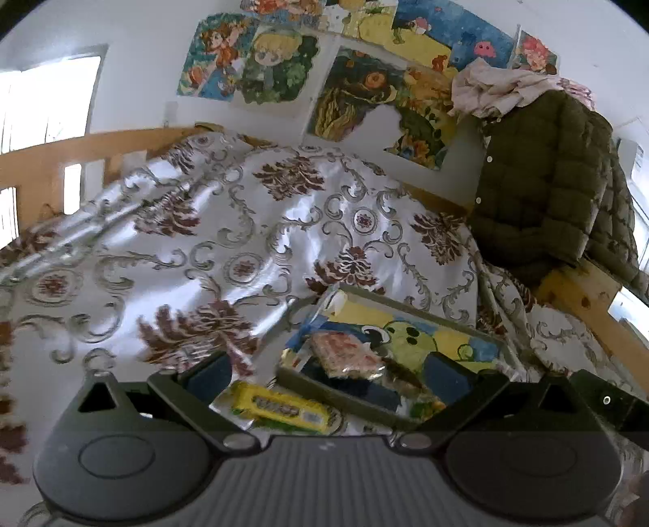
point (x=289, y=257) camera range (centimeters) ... 55.6
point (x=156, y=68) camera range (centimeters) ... 85.5
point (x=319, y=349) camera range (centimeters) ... 38.8
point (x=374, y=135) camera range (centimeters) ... 103.0
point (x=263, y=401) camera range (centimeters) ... 30.6
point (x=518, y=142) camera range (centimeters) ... 70.0
